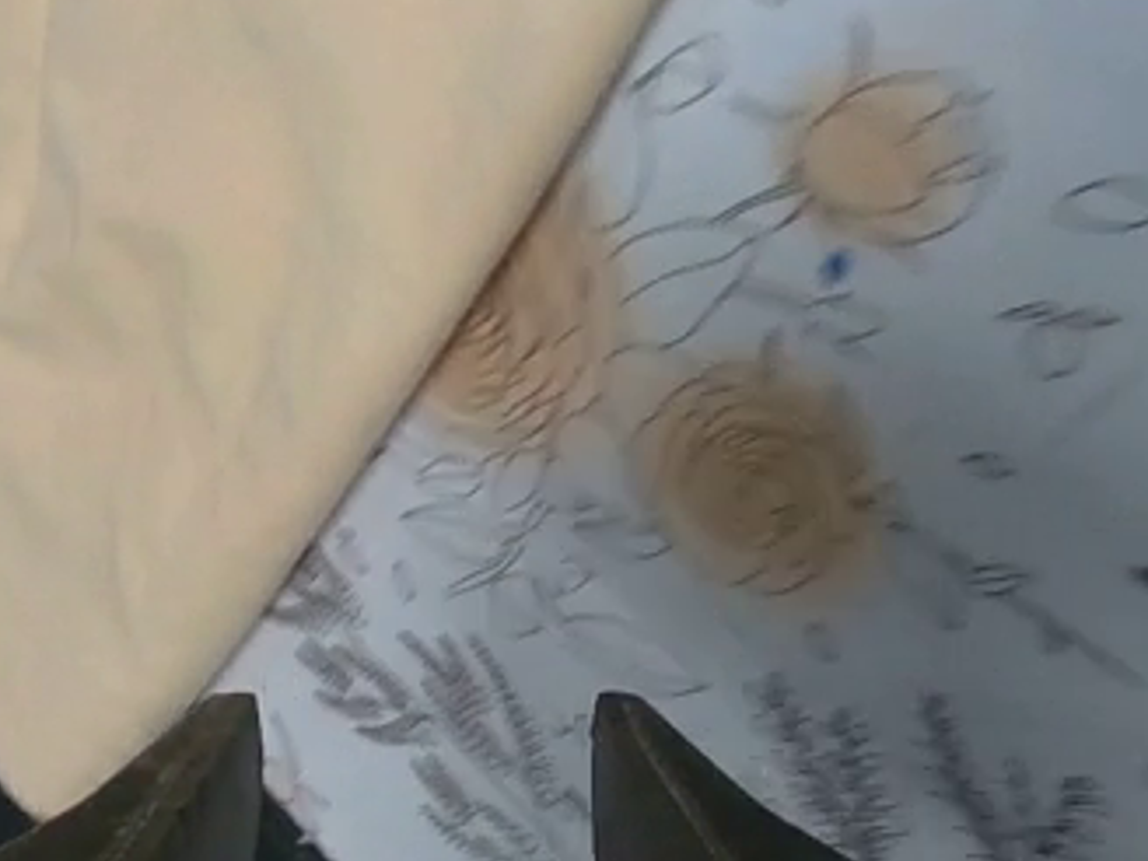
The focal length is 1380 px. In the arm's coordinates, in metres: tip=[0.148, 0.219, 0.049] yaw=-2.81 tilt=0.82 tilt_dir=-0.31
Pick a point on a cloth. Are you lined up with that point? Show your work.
Cloth: pixel (71, 78)
Going straight down, the gripper lands at: (619, 607)
Gap right in the picture ≈ -0.102 m
Gap up in the picture ≈ 0.058 m
Picture right, in the arm's axes = (cos(yaw), sin(yaw)) = (cos(-2.81), sin(-2.81)) = (-0.946, -0.326)
Picture up, in the arm's axes = (-sin(yaw), cos(yaw)) = (0.326, -0.946)
Move = gap right × picture right + gap up × picture up = -0.102 × (-0.946, -0.326) + 0.058 × (0.326, -0.946) = (0.115, -0.022) m
Target = tip + move = (0.148, 0.219) + (0.115, -0.022) = (0.263, 0.197) m
Length of the move = √(0.115² + (-0.022)²) = 0.117 m
Lined up (within 0.02 m)? 0.117 ≥ 0.02, so no
